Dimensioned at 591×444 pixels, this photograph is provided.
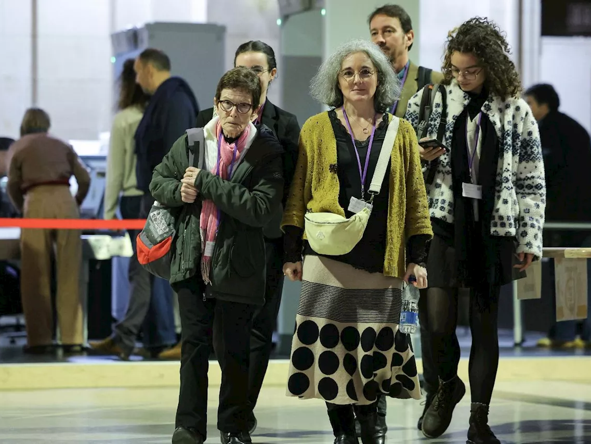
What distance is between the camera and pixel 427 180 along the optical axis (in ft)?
28.1

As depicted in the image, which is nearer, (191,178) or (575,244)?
(191,178)

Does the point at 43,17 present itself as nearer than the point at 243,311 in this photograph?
No

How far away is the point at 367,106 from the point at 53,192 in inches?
220

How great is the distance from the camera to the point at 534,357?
45.8ft

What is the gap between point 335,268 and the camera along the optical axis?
7.49 metres

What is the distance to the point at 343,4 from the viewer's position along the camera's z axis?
13023 millimetres

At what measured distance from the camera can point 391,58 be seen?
9445 millimetres

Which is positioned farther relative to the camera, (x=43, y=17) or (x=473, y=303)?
(x=43, y=17)

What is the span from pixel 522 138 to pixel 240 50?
4.16 ft

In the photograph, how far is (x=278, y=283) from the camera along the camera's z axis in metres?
8.66

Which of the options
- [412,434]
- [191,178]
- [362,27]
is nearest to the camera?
[191,178]

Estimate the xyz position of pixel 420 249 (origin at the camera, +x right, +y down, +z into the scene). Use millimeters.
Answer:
(464, 102, 7640)

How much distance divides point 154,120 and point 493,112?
16.4ft

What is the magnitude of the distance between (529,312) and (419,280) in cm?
717

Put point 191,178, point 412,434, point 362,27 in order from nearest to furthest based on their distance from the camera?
point 191,178 < point 412,434 < point 362,27

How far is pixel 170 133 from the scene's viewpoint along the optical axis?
1302 cm

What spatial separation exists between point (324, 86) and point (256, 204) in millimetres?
623

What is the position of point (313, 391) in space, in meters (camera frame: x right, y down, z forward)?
(0.06, 0.61, 7.47)

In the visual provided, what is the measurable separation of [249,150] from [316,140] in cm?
29

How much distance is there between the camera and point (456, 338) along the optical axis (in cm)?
885

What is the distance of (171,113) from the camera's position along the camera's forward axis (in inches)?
515

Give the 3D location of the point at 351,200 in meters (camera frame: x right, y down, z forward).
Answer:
(0.20, -0.08, 7.38)
